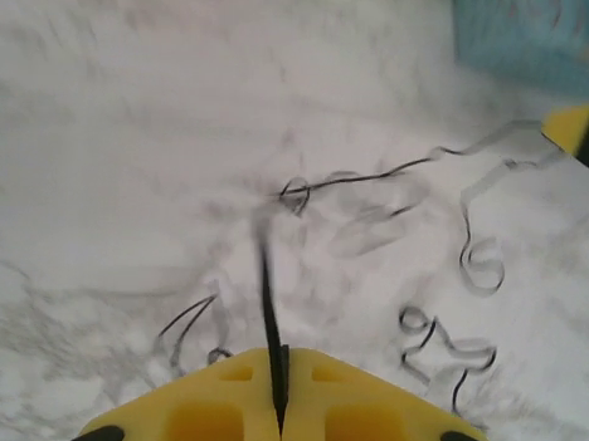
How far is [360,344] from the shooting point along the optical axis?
369 millimetres

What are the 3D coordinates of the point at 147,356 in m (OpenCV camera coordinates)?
(-0.092, 0.085, 0.303)

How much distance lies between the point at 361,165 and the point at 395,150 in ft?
0.128

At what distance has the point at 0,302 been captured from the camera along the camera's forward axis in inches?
10.81

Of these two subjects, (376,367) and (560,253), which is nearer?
(376,367)

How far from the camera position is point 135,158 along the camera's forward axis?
325mm

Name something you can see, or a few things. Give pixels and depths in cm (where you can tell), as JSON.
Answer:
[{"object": "black cable", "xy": [269, 303]}, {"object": "small knot", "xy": [292, 191], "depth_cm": 37.0}]

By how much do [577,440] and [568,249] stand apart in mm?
176

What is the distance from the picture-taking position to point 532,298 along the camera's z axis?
1.494 ft

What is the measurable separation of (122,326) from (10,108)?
152 millimetres

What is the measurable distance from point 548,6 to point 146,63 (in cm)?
45.2

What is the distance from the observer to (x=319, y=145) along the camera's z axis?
0.389 metres

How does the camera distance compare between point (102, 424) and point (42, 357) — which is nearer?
point (102, 424)

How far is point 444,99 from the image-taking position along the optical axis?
457mm

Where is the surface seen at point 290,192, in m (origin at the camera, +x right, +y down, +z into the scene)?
(-0.004, -0.021, 0.369)

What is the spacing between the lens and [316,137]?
0.389 meters

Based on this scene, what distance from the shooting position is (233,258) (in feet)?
1.116

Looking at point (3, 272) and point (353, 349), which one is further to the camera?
point (353, 349)
